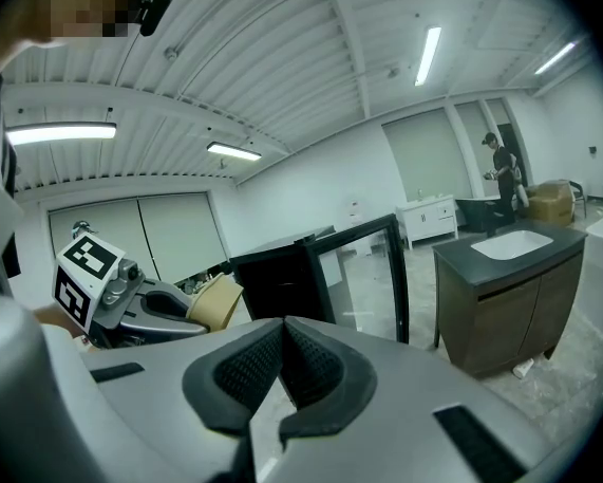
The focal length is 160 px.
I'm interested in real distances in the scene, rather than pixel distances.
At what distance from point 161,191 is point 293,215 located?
10.174 ft

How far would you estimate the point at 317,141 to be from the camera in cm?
329.0

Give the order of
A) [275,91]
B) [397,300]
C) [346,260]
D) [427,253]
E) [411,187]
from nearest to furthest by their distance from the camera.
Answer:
[346,260]
[397,300]
[275,91]
[427,253]
[411,187]

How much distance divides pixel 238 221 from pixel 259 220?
0.616 m

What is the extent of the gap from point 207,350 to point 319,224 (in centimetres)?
373.3

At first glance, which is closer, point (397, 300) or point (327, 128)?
point (397, 300)

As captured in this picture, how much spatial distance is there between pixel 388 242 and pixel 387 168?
324.1 cm

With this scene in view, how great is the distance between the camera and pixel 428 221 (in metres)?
2.633

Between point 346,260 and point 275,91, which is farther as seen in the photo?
point 275,91

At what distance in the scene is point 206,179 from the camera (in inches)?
138.71

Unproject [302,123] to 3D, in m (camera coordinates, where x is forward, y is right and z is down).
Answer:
(2.773, 0.059, -2.381)

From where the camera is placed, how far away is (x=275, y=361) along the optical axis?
90mm

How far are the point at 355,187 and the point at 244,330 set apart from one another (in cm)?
365.0

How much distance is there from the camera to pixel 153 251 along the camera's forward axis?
249.7 cm

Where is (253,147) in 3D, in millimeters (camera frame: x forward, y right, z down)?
(3090, -1017, -2071)

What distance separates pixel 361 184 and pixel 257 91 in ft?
8.580

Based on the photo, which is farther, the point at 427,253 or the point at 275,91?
the point at 427,253

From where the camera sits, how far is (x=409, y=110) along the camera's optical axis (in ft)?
8.270

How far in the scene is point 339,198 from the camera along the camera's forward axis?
346.5cm

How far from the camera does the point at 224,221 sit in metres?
3.884

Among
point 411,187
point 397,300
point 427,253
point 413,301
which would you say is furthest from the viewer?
point 411,187

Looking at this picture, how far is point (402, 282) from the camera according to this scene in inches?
22.61

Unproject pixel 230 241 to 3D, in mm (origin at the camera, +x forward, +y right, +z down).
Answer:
(3987, -1878, 5)
